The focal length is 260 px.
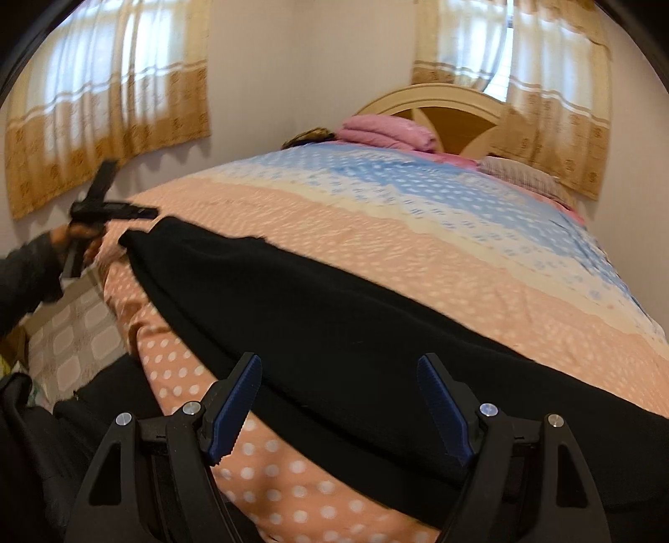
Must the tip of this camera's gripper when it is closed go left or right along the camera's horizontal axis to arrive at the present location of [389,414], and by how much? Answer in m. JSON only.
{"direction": "right", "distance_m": 0.035}

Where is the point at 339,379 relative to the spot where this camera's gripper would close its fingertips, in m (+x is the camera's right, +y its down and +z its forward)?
(0.001, 0.032, 0.054)

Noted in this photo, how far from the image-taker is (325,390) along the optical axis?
177 millimetres

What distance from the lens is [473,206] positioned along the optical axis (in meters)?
0.602

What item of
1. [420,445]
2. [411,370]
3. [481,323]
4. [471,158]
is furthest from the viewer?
[471,158]

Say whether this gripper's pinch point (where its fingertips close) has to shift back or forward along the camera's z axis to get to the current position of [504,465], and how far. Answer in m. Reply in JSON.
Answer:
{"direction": "back", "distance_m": 0.085}

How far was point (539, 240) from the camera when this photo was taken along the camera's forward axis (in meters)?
0.481

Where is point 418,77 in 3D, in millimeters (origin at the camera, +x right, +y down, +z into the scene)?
(599, -1538, 1336)

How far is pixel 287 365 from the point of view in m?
0.194

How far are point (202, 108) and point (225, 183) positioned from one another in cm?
126.2

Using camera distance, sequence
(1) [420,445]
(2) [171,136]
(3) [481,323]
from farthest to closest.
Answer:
(2) [171,136] → (3) [481,323] → (1) [420,445]

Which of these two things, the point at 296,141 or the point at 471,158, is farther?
the point at 296,141

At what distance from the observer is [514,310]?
0.848 ft

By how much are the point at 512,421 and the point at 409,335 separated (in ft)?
0.471

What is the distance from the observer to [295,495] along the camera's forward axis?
13.1 centimetres

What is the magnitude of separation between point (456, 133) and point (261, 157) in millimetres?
1342

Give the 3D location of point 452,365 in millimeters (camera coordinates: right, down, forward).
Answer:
(91, 61, 182)

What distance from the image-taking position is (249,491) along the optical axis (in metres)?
0.131

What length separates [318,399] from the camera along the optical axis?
17.2cm

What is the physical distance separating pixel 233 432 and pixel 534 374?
219 mm

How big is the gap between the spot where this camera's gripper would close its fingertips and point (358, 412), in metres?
0.061

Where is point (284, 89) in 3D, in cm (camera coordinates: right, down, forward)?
(-47.0, -178.5, 176.5)

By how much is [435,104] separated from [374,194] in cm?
146.8

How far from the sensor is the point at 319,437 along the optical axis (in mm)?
159

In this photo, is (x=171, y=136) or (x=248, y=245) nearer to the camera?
(x=248, y=245)

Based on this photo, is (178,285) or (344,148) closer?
(178,285)

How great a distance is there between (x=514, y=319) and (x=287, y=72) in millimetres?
2534
